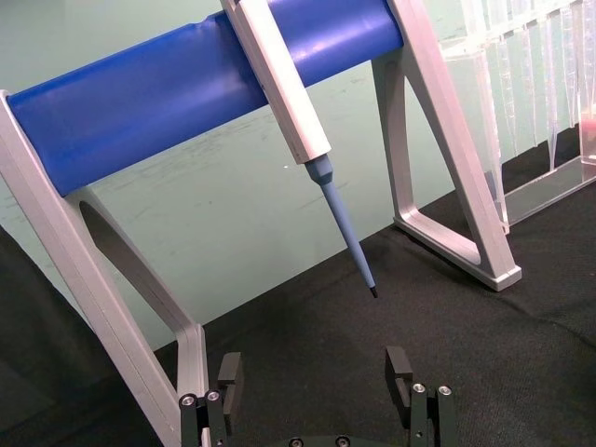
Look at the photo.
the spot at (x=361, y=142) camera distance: 726 mm
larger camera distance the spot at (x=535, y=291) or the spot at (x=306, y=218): the spot at (x=306, y=218)
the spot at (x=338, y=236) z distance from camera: 772 mm
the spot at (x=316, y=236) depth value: 756 mm
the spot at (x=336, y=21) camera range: 240 mm
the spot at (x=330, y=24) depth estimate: 240 mm
